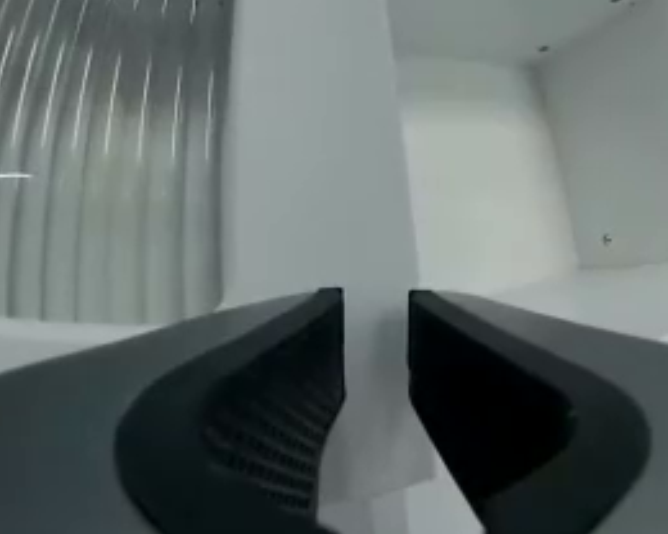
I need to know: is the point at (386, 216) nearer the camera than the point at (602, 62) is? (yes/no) Yes.
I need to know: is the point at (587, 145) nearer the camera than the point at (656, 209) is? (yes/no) No.
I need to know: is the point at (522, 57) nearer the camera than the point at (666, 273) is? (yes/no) No.
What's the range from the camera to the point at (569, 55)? 16.0 inches.
